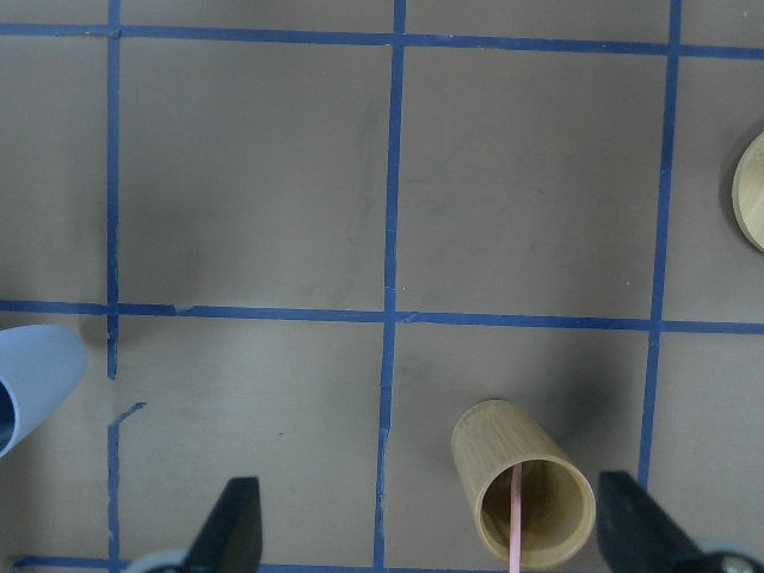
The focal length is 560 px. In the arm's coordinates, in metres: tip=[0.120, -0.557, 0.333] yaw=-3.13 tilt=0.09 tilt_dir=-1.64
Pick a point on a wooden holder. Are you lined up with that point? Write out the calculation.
Wooden holder: pixel (497, 436)
Where the gripper would land: (397, 343)
Gap right in the image ≈ 0.072 m
Gap up in the image ≈ -0.063 m
Image right, in the arm's axes = (cos(yaw), sin(yaw)) = (cos(-3.13), sin(-3.13)) = (-1.000, -0.012)
Image up, in the arm's axes = (-sin(yaw), cos(yaw)) = (0.012, -1.000)
Move = gap right × image right + gap up × image up = 0.072 × (-1.000, -0.012) + (-0.063) × (0.012, -1.000) = (-0.073, 0.062) m
Target = tip + move = (0.120, -0.557) + (-0.073, 0.062) = (0.047, -0.495) m
Length of the move = √((-0.073)² + 0.062²) = 0.096 m
Lined up (within 0.02 m)? 0.096 ≥ 0.02, so no
